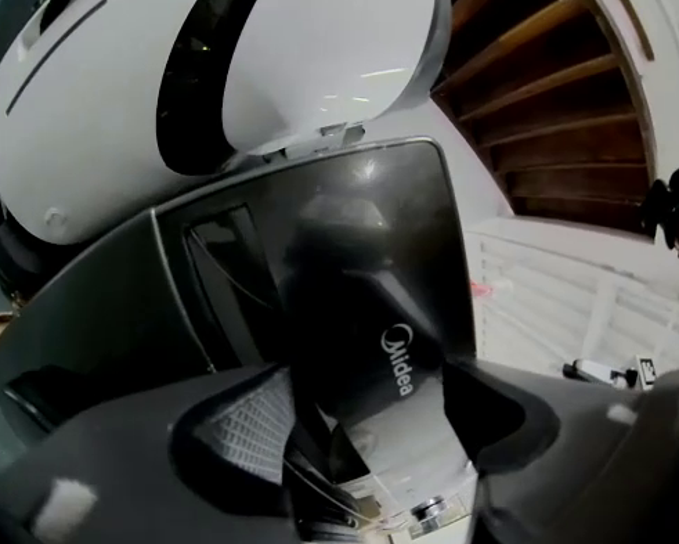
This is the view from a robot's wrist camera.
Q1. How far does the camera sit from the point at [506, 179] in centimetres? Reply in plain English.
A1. 134.8 cm from the camera.

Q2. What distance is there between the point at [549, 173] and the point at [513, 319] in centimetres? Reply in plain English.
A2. roughly 177.8 cm

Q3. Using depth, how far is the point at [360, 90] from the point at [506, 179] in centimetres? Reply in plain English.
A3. approx 186.0 cm

